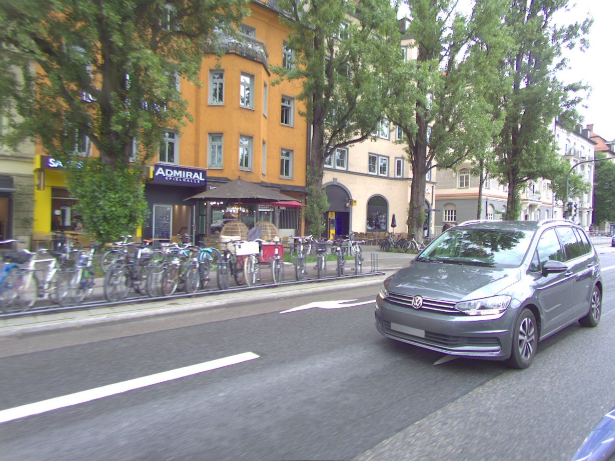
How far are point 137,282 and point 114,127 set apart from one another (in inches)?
175

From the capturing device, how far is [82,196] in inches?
431

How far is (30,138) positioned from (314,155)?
9.90 metres

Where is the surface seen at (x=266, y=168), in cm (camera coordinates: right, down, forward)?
(-249, -368, 2336)

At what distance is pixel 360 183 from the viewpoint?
29.0 metres

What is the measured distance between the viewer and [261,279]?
9.96 meters

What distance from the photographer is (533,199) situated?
47951 mm

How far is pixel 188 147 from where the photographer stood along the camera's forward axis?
20431 millimetres

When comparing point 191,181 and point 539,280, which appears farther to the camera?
point 191,181

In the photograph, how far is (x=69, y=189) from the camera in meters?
10.7

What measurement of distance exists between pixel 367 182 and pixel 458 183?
763 inches

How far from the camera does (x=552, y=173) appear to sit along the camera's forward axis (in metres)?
25.1

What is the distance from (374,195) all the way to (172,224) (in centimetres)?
1528

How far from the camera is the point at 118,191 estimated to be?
11265mm

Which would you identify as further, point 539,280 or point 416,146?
point 416,146

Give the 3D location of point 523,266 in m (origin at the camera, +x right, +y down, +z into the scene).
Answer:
(2.52, 0.41, 4.42)

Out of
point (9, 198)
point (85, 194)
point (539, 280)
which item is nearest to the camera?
point (539, 280)

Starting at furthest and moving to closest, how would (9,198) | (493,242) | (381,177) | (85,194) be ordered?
1. (381,177)
2. (9,198)
3. (85,194)
4. (493,242)

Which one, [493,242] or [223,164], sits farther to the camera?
[223,164]

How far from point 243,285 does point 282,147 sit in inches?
673

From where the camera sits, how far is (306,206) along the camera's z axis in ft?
54.6

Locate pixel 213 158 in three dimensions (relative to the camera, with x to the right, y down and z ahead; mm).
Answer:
(-5152, -3779, 20934)

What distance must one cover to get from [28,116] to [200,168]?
924cm
